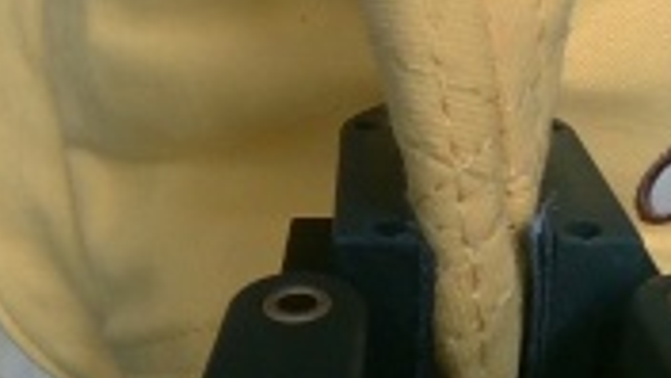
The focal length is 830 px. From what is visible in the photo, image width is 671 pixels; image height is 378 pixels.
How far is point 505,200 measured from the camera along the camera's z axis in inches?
3.37

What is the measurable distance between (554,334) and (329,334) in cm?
2.5

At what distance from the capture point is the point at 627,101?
0.142m

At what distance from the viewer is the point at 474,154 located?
0.274ft

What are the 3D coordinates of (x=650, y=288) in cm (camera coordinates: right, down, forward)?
(2.9, 0.9, 7.6)

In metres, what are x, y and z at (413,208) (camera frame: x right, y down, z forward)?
(0.008, 0.002, 0.086)

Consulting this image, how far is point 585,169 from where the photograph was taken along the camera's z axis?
0.097m

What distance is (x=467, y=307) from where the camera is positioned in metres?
0.084

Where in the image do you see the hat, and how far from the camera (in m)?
(482, 166), 0.084 m

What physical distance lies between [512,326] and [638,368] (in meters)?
0.016

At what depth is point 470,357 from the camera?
0.276 ft

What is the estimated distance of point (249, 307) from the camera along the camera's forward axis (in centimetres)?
7.5

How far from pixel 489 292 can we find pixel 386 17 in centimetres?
3.0

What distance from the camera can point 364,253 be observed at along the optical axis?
0.082m

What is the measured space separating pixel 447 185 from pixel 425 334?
0.015 metres
